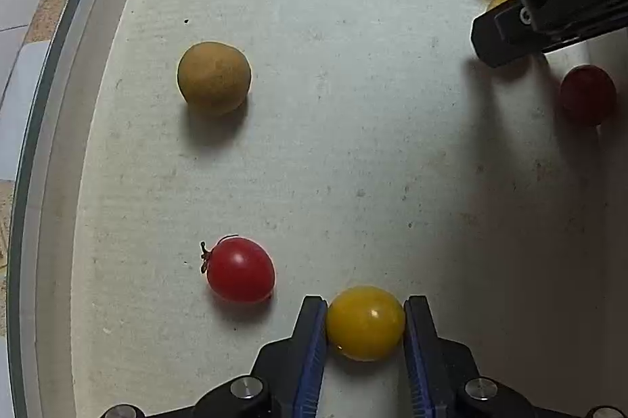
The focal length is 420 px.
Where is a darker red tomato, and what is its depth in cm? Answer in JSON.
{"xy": [587, 92], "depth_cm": 12.9}
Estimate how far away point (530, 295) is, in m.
0.13
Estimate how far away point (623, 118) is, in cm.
13.1
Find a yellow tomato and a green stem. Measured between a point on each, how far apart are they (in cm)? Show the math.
Yellow tomato: pixel (366, 332), depth: about 10.6 cm
Green stem: pixel (205, 257), depth: about 11.6 cm
Difference across the image: about 5.0 cm
Depth difference = 11.6 - 10.6 = 1.0 cm
Total distance = sqrt(difference across the image^2 + depth difference^2) = sqrt(5.0^2 + 1.0^2) = 5.1 cm
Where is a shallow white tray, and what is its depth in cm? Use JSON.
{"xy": [51, 159], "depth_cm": 11.2}
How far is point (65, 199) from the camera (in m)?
0.12
